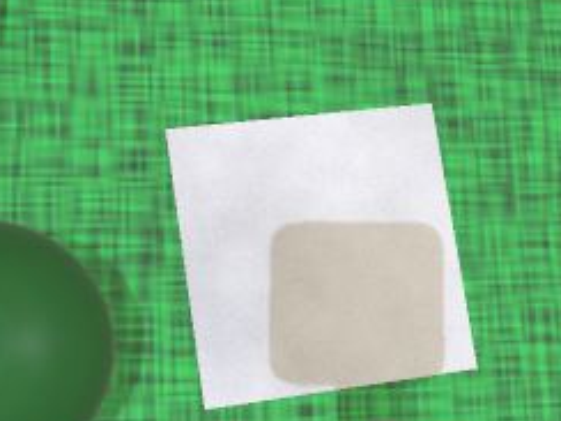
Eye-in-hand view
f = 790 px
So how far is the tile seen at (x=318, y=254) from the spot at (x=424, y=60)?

6.5 centimeters

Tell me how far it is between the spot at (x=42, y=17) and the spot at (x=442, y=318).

13.5 centimeters

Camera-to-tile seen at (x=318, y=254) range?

21.3 centimeters

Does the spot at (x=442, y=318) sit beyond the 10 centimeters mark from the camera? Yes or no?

Yes

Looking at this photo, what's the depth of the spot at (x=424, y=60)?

23.4 centimeters

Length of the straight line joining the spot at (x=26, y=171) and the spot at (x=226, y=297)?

6.2 centimeters

